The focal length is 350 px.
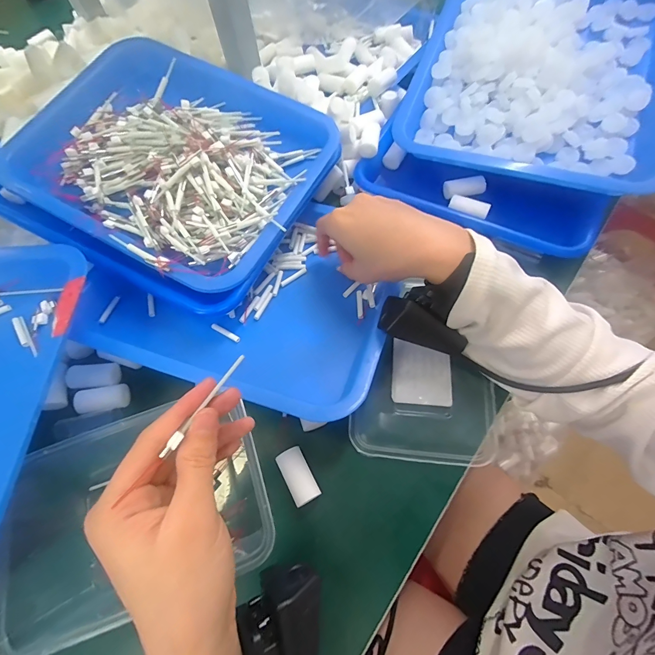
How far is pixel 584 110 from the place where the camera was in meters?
0.358

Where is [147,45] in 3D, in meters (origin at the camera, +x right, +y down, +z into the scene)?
(-0.190, -0.299, 0.370)

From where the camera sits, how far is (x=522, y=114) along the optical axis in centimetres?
36.3

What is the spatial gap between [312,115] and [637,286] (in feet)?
2.933

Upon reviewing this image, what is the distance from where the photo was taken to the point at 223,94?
0.380 meters

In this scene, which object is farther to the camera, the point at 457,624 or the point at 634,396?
the point at 457,624

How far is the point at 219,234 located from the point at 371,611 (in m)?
0.311

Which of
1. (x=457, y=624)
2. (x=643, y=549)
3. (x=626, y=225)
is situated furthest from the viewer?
(x=626, y=225)

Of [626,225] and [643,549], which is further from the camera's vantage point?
[626,225]

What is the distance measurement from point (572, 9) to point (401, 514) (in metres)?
0.577

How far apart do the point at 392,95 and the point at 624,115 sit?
24.2cm

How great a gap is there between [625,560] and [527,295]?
0.247 meters

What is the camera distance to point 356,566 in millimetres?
255

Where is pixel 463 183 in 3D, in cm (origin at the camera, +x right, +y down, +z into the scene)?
(14.6, -15.5, 37.7)

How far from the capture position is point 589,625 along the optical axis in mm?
301

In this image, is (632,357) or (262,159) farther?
(262,159)

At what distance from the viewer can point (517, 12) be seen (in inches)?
16.11

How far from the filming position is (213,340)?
1.051 feet

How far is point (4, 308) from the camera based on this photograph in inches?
11.57

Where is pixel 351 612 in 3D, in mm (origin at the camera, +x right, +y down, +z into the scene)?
(16, 197, 241)

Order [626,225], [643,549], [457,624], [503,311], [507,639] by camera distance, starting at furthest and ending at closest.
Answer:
[626,225] → [457,624] → [507,639] → [643,549] → [503,311]

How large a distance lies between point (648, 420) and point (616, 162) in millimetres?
263

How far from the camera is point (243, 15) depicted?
1.212ft
